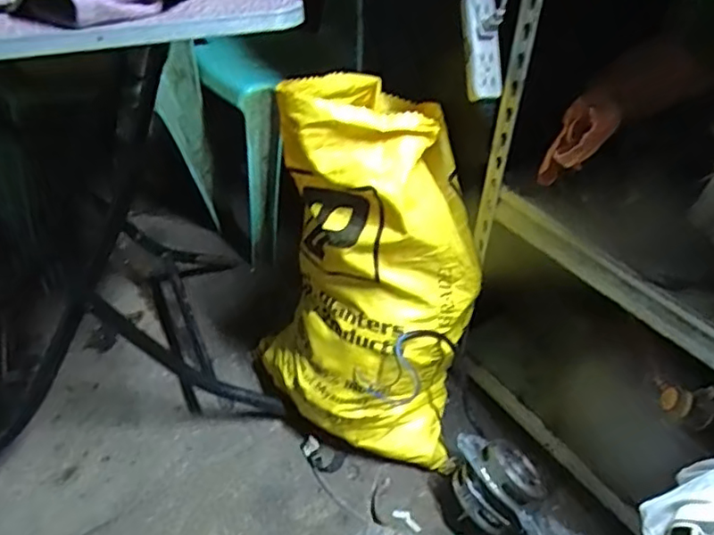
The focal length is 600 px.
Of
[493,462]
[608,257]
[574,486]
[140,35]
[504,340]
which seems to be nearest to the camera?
[140,35]

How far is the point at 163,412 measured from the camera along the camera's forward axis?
1.070 metres

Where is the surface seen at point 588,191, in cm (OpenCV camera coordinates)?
(31.9, -10.5, 82.5)

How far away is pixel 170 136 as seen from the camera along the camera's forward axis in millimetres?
1342

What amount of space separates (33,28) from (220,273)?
0.893 m

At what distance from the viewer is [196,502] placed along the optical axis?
0.934 meters

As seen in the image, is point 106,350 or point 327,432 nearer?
point 327,432

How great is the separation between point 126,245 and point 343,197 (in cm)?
80.0

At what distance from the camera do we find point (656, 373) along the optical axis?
822 millimetres

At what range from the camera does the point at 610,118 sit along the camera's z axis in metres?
0.737

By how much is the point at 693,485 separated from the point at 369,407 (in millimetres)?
469

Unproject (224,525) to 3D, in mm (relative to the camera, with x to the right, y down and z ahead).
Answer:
(-198, 386, 907)

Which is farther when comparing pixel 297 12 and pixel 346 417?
pixel 346 417

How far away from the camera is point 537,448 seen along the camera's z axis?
1.035 meters

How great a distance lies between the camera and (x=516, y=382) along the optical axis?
3.646ft

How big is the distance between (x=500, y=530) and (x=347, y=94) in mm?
680

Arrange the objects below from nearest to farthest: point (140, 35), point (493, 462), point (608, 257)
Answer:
point (140, 35)
point (608, 257)
point (493, 462)

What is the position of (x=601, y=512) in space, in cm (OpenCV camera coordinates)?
(38.6, 38.6, 94.2)

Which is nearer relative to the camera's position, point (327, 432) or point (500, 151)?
point (500, 151)

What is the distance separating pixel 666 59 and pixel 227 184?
0.971 meters

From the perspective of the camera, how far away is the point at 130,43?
1.841ft

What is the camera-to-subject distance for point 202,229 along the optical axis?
1514 millimetres

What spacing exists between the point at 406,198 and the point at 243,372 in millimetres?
559
